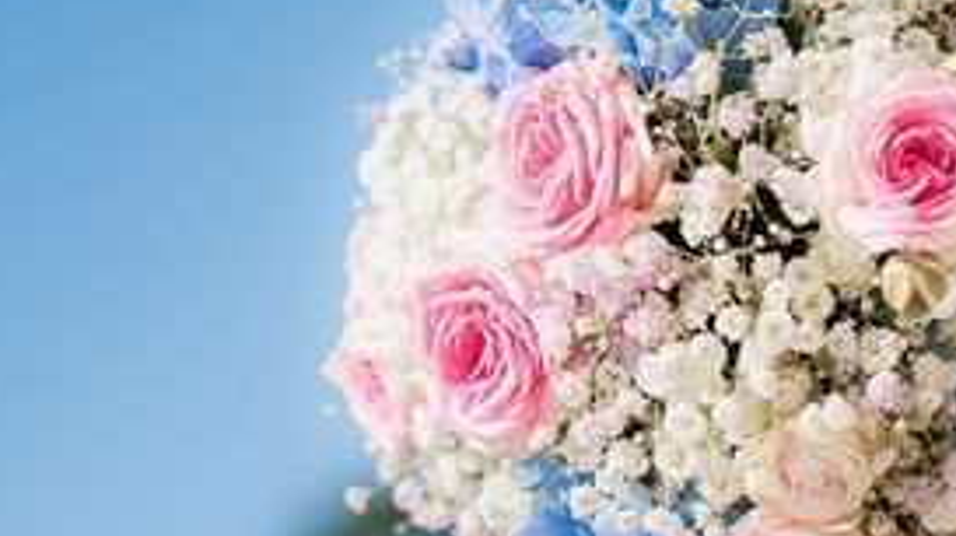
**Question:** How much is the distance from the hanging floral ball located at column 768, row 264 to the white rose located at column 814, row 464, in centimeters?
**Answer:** 5.0cm

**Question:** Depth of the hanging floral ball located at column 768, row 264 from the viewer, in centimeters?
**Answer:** 80.7cm

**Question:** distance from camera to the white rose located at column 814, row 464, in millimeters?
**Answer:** 794mm

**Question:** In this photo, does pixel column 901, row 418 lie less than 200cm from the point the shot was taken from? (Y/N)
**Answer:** Y

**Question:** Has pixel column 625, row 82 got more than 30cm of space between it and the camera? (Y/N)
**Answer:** Y

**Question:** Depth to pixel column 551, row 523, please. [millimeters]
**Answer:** 835mm

